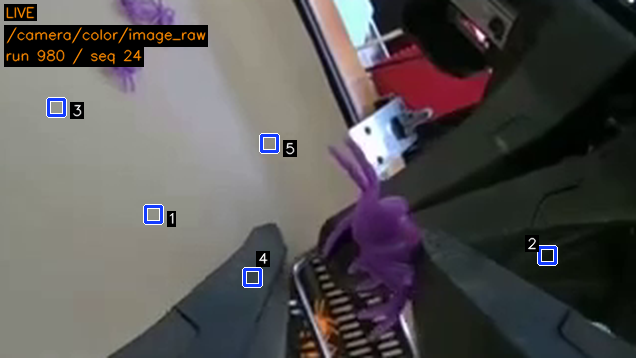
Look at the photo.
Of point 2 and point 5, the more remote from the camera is point 5.
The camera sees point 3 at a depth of 32 cm.
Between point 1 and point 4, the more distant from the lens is point 1.
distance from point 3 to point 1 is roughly 8 cm
